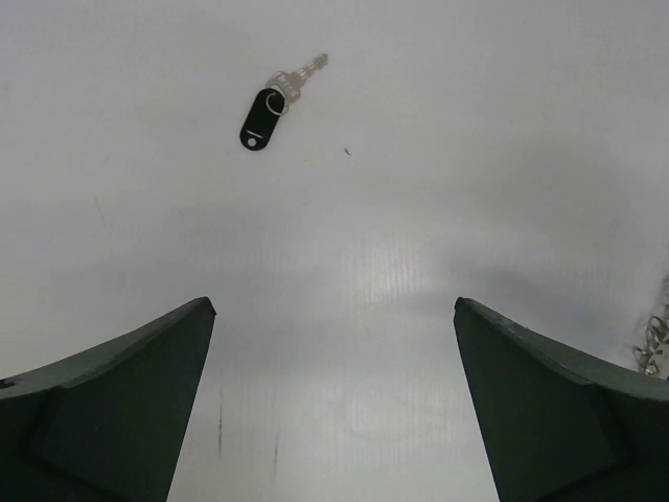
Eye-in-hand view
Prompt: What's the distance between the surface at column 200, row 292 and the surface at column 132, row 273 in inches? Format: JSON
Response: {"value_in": 2.0}

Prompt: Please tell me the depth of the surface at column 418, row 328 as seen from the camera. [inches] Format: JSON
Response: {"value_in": 12.3}

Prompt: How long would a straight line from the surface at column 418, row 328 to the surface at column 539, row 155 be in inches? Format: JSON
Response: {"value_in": 6.7}

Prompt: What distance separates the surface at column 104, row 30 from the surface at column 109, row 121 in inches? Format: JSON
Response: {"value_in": 2.6}

